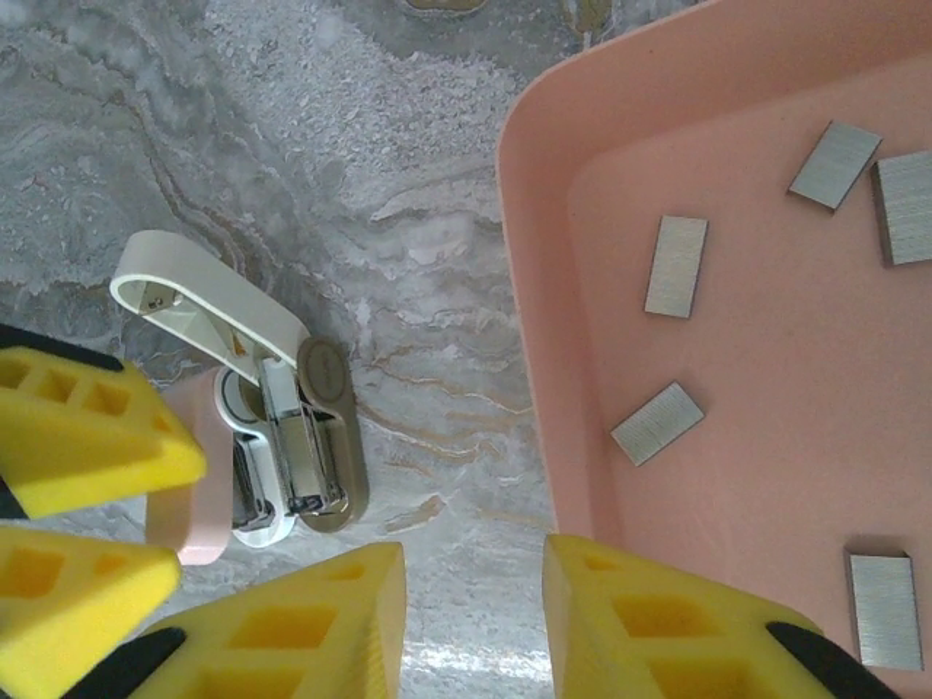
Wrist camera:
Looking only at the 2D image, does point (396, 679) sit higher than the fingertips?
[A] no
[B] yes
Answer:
A
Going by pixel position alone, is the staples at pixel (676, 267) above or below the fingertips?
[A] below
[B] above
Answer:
B
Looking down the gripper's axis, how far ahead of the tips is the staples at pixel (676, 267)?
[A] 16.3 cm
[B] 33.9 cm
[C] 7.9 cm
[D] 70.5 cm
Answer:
C
